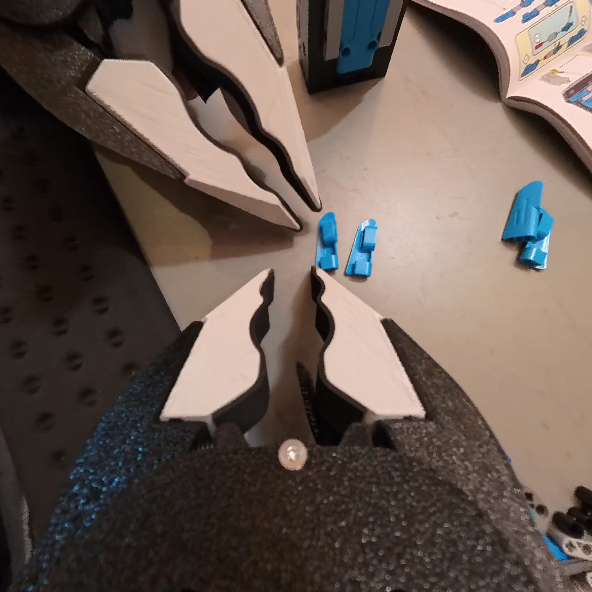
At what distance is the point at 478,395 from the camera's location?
0.461 feet

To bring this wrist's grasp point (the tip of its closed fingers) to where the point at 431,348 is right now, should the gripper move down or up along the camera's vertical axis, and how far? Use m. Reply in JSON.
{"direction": "down", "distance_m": 0.046}

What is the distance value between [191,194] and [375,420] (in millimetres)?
172

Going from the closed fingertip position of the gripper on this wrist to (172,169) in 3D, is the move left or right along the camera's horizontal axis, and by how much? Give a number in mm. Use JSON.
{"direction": "left", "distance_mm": 53}

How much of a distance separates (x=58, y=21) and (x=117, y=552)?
141 mm

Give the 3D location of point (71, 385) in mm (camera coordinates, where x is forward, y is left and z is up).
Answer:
(132, 119, -47)

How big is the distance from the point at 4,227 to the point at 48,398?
10.5 cm

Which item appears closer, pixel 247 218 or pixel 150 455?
pixel 150 455

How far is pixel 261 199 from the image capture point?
0.124 meters

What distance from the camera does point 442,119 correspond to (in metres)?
0.169

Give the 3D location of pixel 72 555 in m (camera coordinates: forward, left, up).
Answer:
(0.039, 0.035, -0.041)

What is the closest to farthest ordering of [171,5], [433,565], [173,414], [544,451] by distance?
[433,565], [173,414], [171,5], [544,451]

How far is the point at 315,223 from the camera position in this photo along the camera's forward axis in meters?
0.162

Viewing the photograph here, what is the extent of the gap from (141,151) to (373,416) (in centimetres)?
12.7

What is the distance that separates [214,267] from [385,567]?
15.2cm

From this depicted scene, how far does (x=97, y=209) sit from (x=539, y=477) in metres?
0.297

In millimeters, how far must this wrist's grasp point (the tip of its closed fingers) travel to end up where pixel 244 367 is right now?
87

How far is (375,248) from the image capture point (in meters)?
0.157

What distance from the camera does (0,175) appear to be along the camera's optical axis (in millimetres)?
153

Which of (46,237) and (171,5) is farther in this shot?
(46,237)

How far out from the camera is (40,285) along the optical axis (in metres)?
0.141

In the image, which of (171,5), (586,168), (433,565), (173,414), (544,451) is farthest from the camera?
(586,168)

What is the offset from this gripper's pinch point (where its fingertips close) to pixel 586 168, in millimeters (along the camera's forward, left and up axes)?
(6, -186, 66)

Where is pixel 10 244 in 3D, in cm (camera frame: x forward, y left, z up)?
(14.6, 16.8, 3.1)

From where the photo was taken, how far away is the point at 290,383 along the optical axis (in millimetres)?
147

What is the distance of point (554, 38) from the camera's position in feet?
0.517

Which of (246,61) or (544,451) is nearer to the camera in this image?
(246,61)
